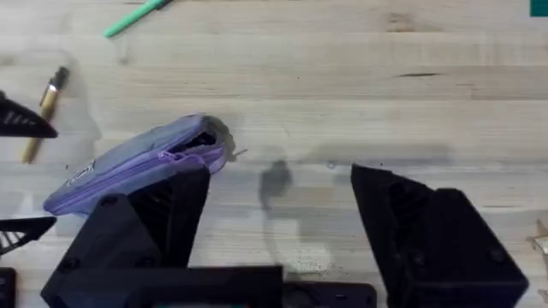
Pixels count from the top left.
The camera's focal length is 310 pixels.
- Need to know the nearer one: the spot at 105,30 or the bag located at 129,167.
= bag located at 129,167
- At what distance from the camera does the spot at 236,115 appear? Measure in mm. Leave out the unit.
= 430
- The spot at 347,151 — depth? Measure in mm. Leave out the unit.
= 420
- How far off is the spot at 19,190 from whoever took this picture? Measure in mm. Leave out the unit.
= 442
